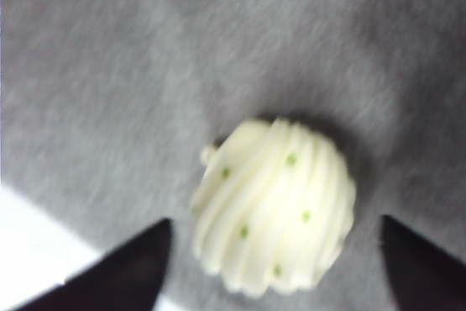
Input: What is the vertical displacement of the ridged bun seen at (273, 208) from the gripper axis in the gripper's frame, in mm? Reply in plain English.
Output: To line the gripper up with the ridged bun seen at (273, 208) in its own frame, it must move 14 mm up.
